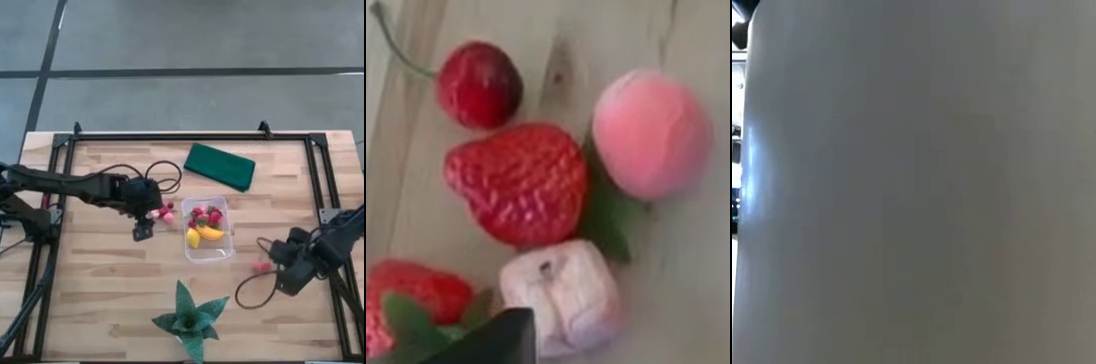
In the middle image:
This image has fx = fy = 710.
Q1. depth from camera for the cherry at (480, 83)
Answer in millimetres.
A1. 184 mm or so.

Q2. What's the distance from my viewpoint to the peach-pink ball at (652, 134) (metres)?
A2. That's 0.167 m.

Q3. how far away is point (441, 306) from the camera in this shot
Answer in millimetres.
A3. That's 169 mm.

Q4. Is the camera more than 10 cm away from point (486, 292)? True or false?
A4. true

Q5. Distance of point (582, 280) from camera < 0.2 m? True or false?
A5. true

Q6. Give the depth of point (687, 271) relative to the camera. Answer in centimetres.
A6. It's about 18.7 cm away.

